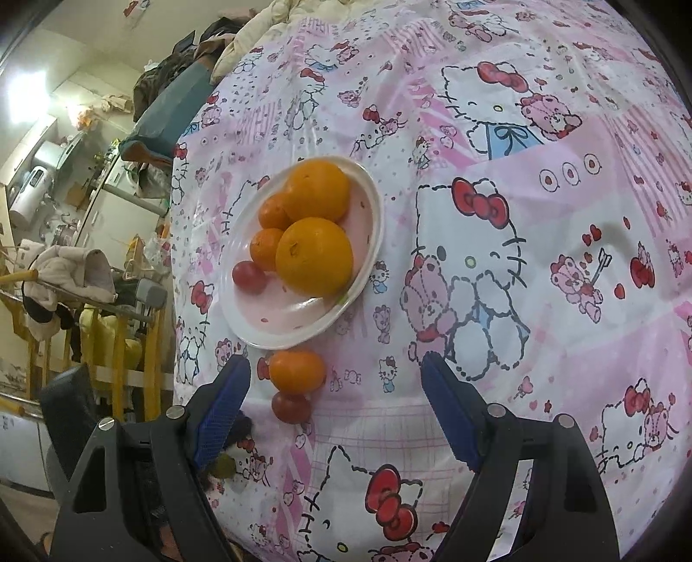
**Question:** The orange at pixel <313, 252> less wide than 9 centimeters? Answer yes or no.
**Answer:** Yes.

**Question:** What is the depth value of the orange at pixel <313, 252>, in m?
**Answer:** Estimated at 0.184 meters.

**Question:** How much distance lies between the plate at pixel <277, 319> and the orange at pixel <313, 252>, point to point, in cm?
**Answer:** 9.1 centimeters or so.

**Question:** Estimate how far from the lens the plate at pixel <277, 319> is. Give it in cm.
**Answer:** About 24.6 centimeters.

